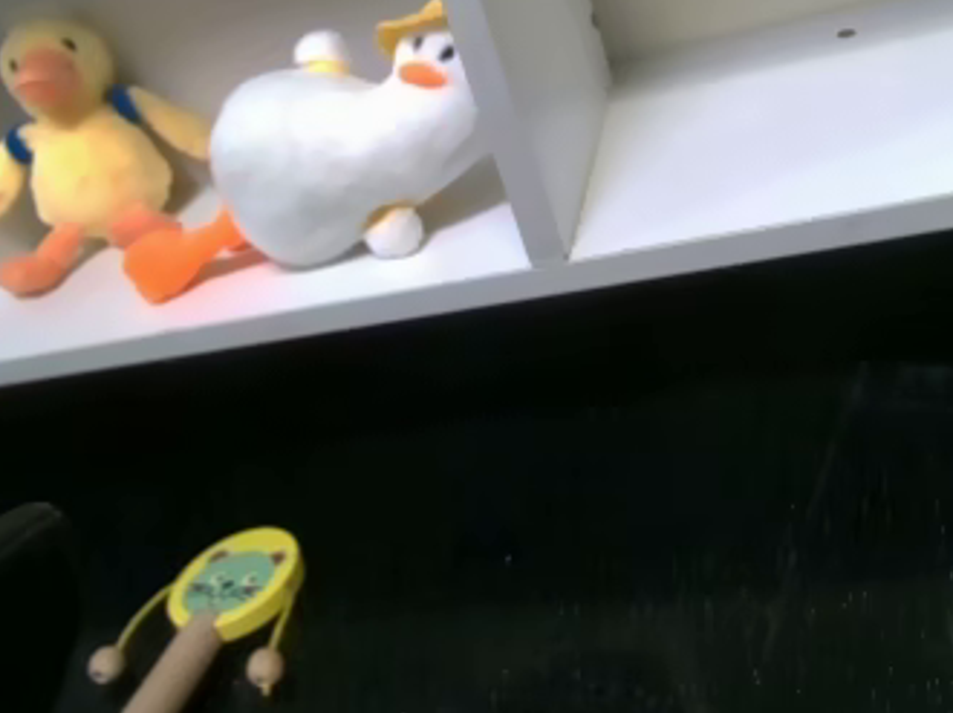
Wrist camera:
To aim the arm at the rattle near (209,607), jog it 5 inches to the left and 8 inches down.
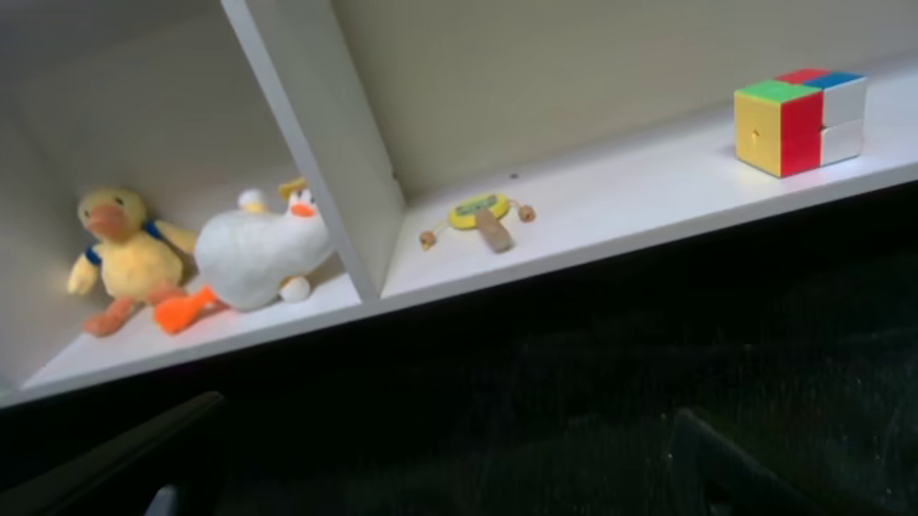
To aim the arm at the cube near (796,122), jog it 8 inches to the right and 1 inch up.
